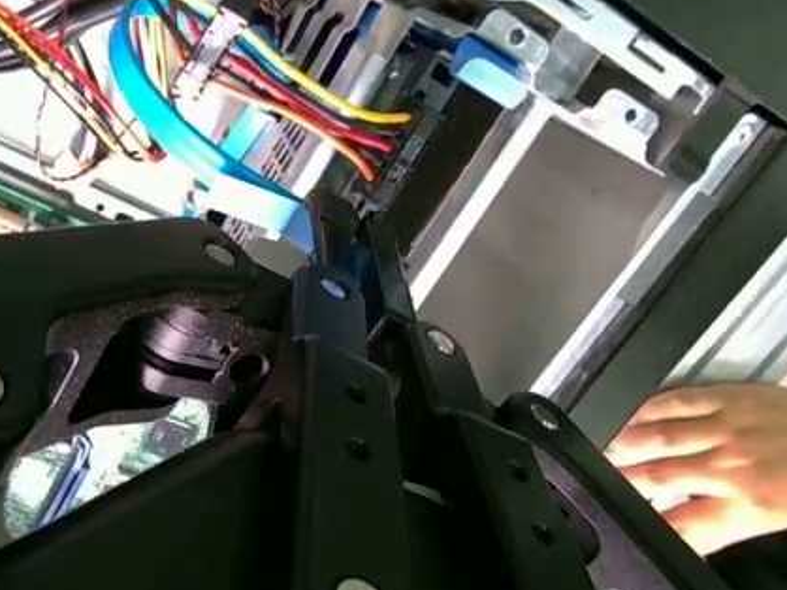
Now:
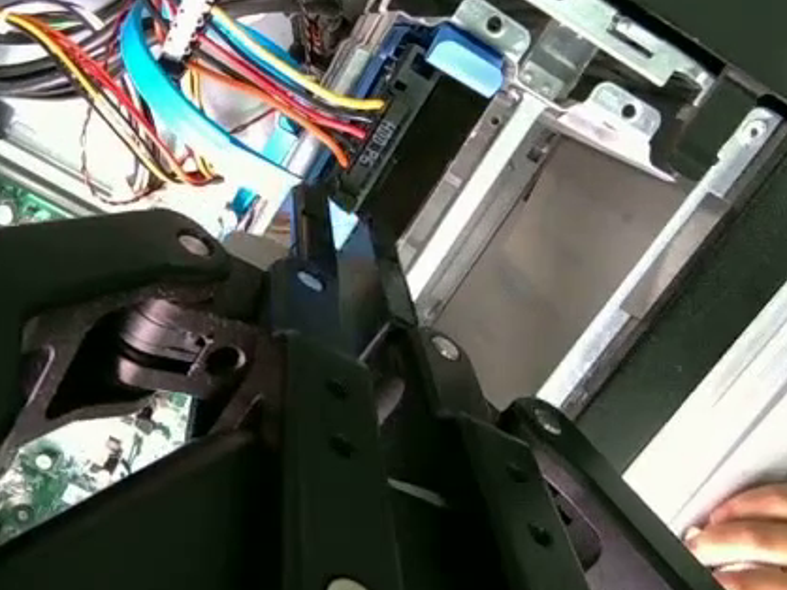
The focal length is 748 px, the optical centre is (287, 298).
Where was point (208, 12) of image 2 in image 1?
[240, 32]
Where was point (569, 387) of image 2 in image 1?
[569, 367]
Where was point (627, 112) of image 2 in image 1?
[630, 115]
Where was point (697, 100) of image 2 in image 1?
[697, 109]
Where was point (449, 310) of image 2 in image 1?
hidden
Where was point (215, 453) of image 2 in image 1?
on the gripper
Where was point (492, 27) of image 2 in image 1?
[514, 38]
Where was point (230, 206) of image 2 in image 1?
[197, 185]
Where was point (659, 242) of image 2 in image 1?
[654, 236]
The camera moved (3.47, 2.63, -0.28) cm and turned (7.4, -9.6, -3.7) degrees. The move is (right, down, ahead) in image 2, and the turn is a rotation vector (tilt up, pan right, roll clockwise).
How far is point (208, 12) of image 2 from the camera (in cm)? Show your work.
In image 1: (240, 32)
Lens distortion: small
With the camera's turn undone = (240, 32) rotated by (-7.4, 9.6, 3.7) degrees = (379, 137)
Disparity in x = 379 - 208 = 171 px
Pixels from centre = 379 - 287 = 92 px
Depth = (focal length × move right - pixels from centre × move ahead) / disparity = (748 × 3.47 - 92 × (-0.28)) / 171 = (2595.56 - (-25.76)) / 171 = 2621.32 / 171 = 15.3 cm
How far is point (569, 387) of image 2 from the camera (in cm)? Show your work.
In image 1: (569, 367)
Lens distortion: small
With the camera's turn undone = (569, 367) rotated by (-7.4, 9.6, 3.7) degrees = (723, 501)
Disparity in x = 723 - 569 = 154 px
Pixels from centre = 723 - 287 = 436 px
Depth = (focal length × move right - pixels from centre × move ahead) / disparity = (748 × 3.47 - 436 × (-0.28)) / 154 = (2595.56 - (-122.08)) / 154 = 2717.64 / 154 = 17.6 cm
